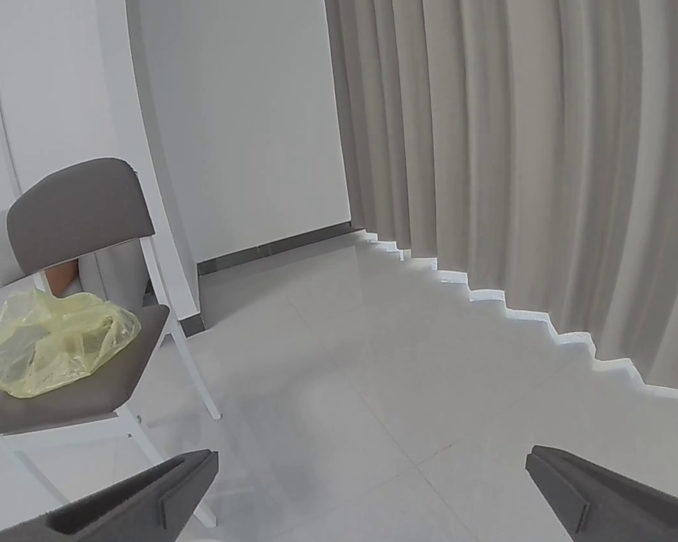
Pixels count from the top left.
Prompt: Tell me: pixel (264,313) or pixel (601,15), which is nearer the camera?
Response: pixel (601,15)

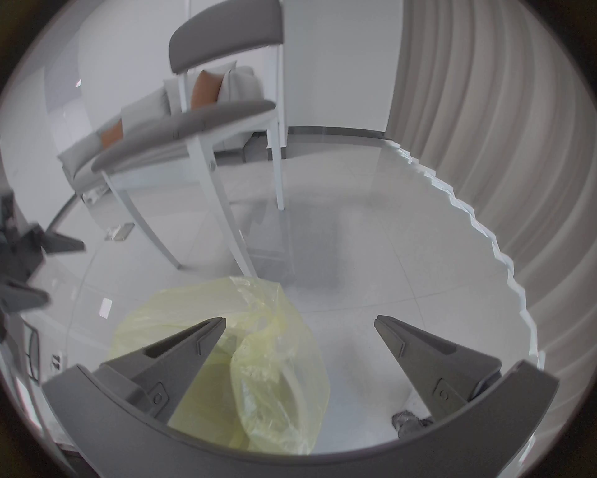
Prompt: Tell me: pixel (325,162) or pixel (321,299), which is nearer the camera?
Response: pixel (321,299)

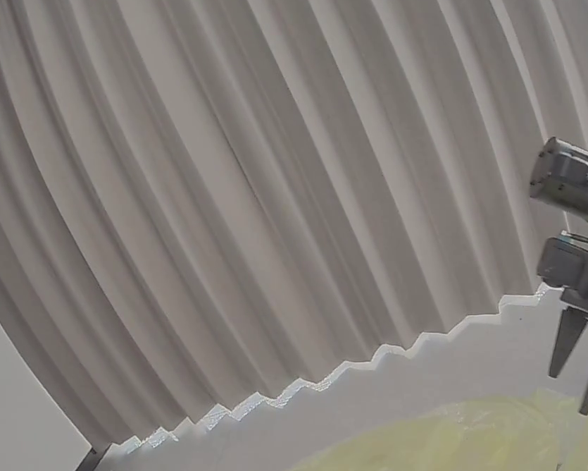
Prompt: Tell me: pixel (148,85) or pixel (179,385), which is nearer the camera?
Response: pixel (148,85)

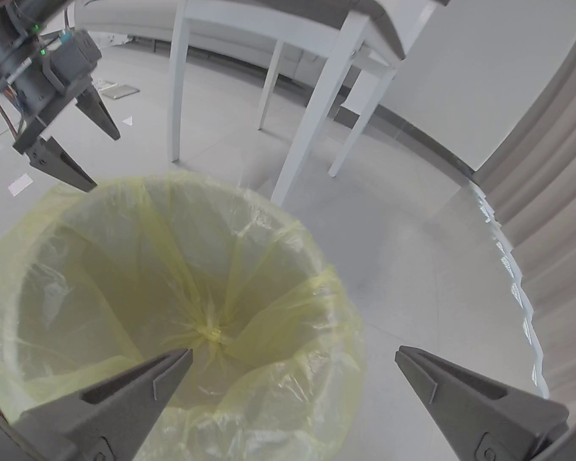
Prompt: Tell me: pixel (387,181) or pixel (382,420), which is nearer the camera?
Response: pixel (382,420)

